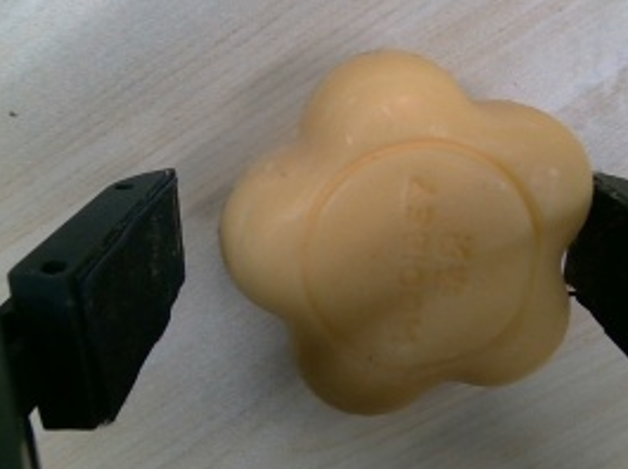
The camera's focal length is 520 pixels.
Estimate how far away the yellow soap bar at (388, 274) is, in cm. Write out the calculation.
Actual size: about 5.7 cm
Opposite edges: (304, 376), (529, 108)
Apparent size = sqrt((529 - 304)^2 + (376 - 108)^2) = 350 px
Depth = focal length * actual size / apparent size = 520 * 5.7 / 350 = 8.5 cm
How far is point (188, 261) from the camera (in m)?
0.118
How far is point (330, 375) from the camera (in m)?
0.090
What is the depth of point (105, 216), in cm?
7.8
